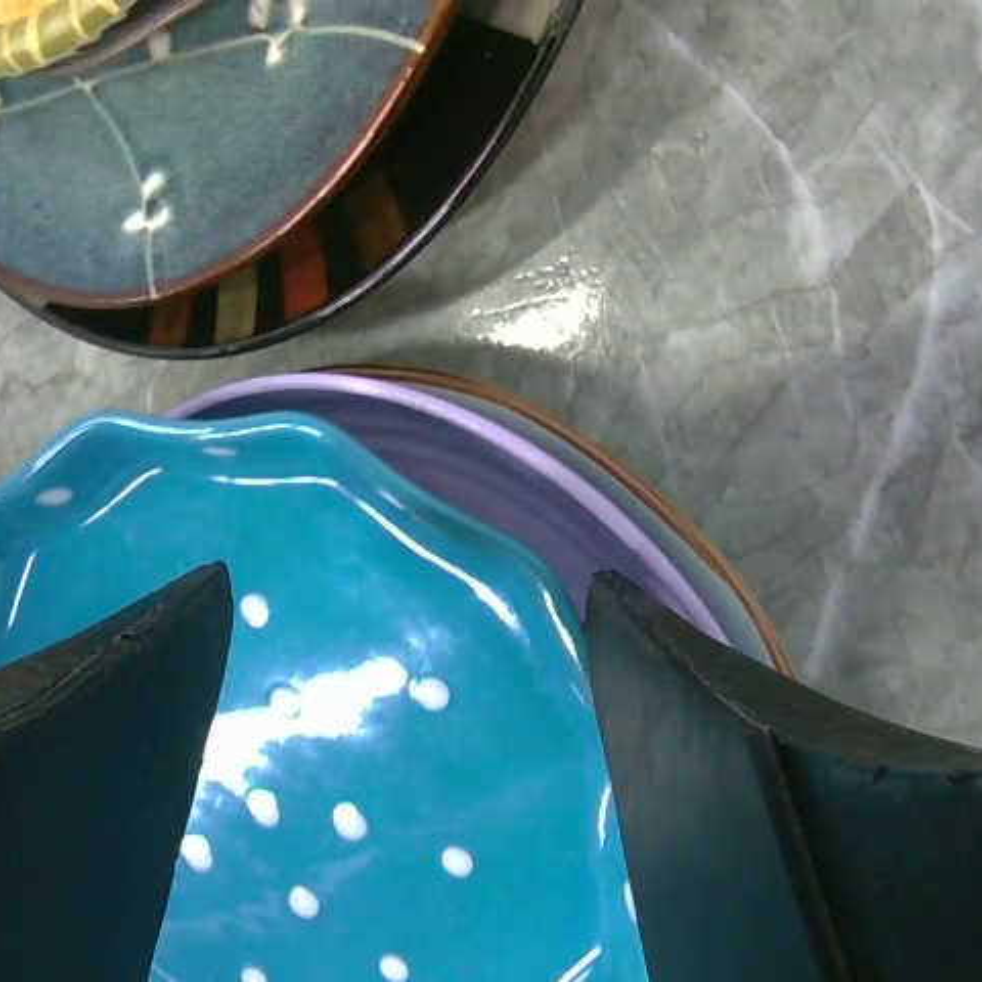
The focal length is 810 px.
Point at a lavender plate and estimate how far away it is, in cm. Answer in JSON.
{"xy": [582, 512], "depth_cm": 14.9}
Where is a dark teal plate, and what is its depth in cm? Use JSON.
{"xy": [129, 185], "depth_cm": 17.7}
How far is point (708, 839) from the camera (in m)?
0.081
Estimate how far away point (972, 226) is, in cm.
13.7
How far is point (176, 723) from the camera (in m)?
0.118
